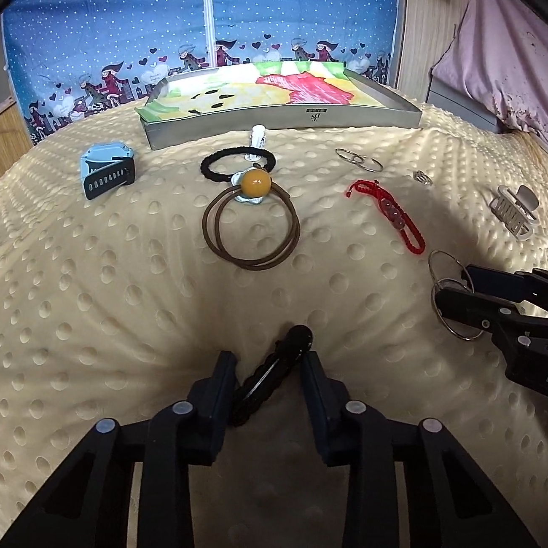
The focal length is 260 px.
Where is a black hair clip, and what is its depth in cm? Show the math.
Pixel: (272, 371)
Edge pixels: (257, 366), (280, 385)
Size in pixels = sqrt((280 - 257)^2 + (385 - 366)^2) = 30 px
Physical size ≈ 1.2 cm
Distance from the camera = focal length * physical size / size in pixels = 260 * 1.2 / 30 = 10.4 cm
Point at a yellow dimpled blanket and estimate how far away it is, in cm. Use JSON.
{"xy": [104, 316], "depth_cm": 11.2}
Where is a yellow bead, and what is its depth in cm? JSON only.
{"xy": [256, 183], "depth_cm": 14.1}
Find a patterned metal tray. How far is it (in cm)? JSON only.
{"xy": [281, 118], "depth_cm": 22.5}
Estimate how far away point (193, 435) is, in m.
0.069
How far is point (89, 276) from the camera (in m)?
0.122
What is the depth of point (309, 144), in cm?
21.0
